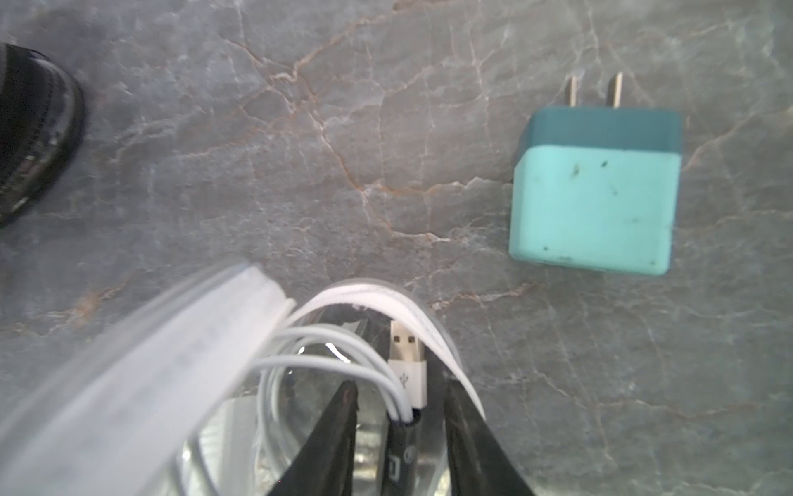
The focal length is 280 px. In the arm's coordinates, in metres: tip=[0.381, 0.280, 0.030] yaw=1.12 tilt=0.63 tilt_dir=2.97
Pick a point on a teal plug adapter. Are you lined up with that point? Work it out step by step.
Teal plug adapter: pixel (599, 166)
Where the gripper would land if lowered straight down: (400, 399)
Error right in the image ≈ 0.060 m
Error up in the image ≈ 0.068 m
Image right, in the arm's axes = (cos(yaw), sin(yaw)) = (cos(1.12), sin(1.12)) = (0.436, 0.900)
Image up, in the arm's axes = (-sin(yaw), cos(yaw)) = (-0.900, 0.436)
Move = error right × image right + error up × image up = 0.060 × (0.436, 0.900) + 0.068 × (-0.900, 0.436) = (-0.035, 0.084) m
Goal = tip + move = (0.381, 0.280) + (-0.035, 0.084) = (0.346, 0.364) m
Distance to move = √((-0.035)² + 0.084²) = 0.091 m
Lined up (within 0.02 m)? 0.091 ≥ 0.02, so no
